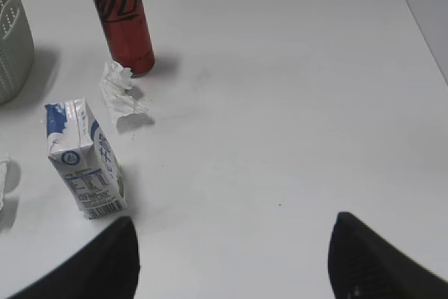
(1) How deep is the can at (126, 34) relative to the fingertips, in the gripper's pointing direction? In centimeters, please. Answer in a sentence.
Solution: Projected onto the approach axis, the distance from the fingertips to the can at (126, 34) comes to 39 centimeters.
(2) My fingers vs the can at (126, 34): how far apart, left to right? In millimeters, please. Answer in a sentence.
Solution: The sideways correction needed to align the end effector with the can at (126, 34) is 128 millimeters left.
